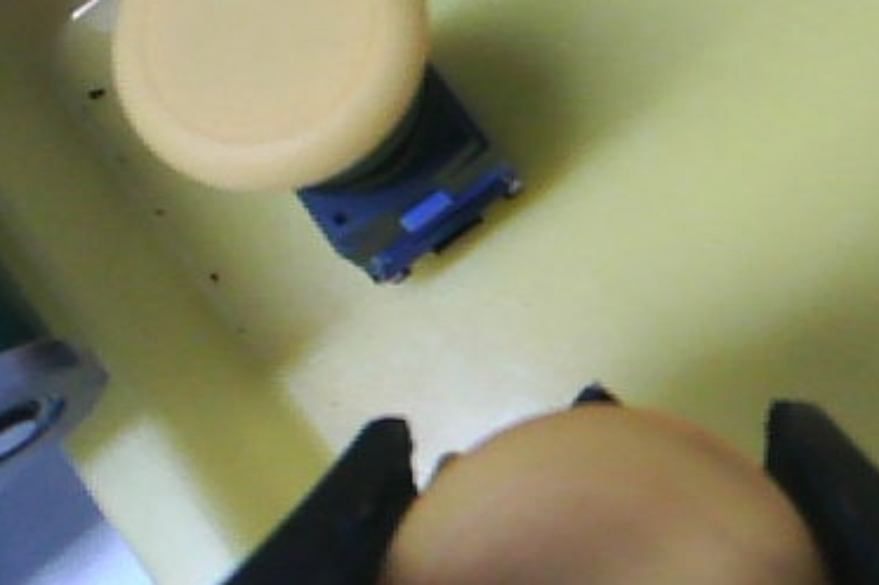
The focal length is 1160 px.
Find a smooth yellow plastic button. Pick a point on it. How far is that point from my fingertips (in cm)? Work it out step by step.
Where the fingertips would meet: pixel (614, 503), depth ≈ 11.7 cm
Smooth yellow plastic button: pixel (274, 17), depth ≈ 14.2 cm
Ahead = object depth - fingertip depth = 14.2 - 11.7 = 2.5 cm
Right of the fingertips ≈ -4.1 cm
Down from the fingertips ≈ -5.2 cm
Total distance = sqrt(ahead^2 + right^2 + down^2) = sqrt(2.5^2 + (-4.1)^2 + (-5.2)^2) = 7.1 cm
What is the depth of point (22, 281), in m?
0.176
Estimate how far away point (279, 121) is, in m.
0.139
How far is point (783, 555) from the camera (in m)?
0.088
